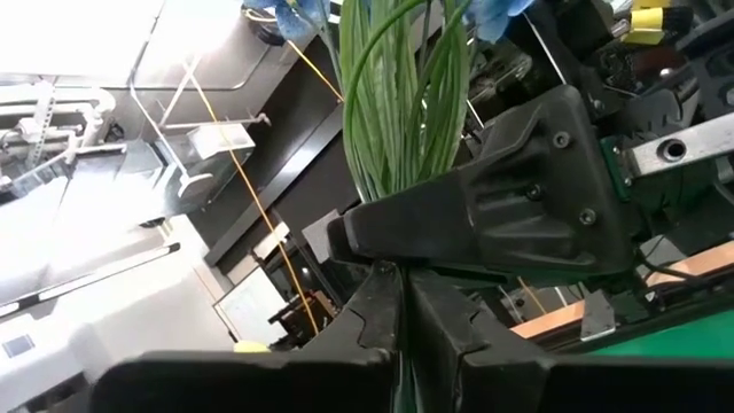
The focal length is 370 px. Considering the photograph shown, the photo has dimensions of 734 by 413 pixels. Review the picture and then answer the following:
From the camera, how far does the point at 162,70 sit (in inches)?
105.80

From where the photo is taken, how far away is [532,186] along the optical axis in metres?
0.11

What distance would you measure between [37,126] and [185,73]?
103.3 cm

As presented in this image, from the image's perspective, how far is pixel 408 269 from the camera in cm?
9.7

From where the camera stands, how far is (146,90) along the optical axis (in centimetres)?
273.1

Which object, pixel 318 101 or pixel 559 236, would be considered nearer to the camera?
pixel 559 236

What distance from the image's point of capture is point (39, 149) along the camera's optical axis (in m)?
2.29

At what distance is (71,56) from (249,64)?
1.35 meters

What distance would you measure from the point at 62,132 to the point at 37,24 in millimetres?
666

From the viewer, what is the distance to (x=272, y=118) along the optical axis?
3835 millimetres

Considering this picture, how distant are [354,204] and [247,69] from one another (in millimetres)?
1571

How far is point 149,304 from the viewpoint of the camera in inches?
151.95

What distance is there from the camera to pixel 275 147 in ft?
12.71

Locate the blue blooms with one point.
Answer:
[301,14]

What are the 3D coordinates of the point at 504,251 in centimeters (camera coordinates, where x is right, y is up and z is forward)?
(3.8, -1.2, 10.5)

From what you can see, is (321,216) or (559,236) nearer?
(559,236)

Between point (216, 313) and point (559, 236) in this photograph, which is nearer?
point (559, 236)

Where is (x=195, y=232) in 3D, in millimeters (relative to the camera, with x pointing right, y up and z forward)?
(-2104, -266, 4448)
